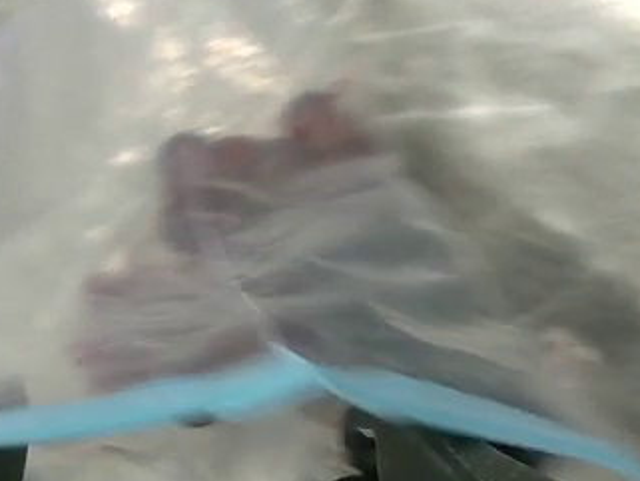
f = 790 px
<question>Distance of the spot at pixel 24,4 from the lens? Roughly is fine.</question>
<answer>Roughly 0.40 m.</answer>
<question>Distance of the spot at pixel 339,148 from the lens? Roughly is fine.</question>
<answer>Roughly 0.30 m.</answer>
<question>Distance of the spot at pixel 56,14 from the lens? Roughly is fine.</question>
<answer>Roughly 0.38 m.</answer>
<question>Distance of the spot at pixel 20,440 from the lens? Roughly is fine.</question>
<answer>Roughly 0.13 m.</answer>
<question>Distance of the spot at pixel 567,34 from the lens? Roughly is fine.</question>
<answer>Roughly 0.26 m.</answer>
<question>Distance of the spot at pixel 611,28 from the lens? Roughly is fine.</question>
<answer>Roughly 0.25 m.</answer>
